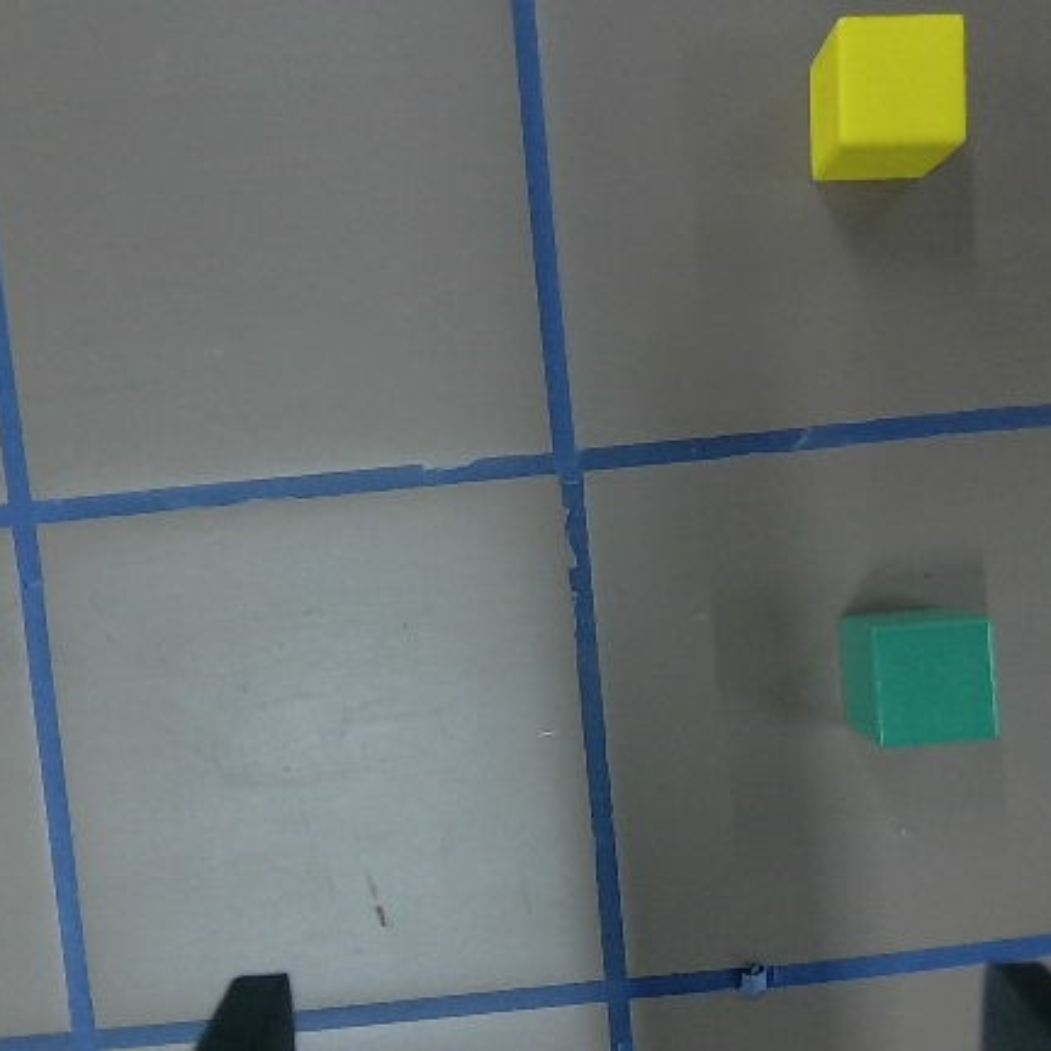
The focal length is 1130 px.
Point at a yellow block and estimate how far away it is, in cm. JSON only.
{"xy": [889, 74], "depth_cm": 43.2}
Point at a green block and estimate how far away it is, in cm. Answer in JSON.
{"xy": [915, 667], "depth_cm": 44.8}
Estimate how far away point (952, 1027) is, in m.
0.51
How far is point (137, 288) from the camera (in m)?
0.48
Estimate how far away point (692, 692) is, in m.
0.50
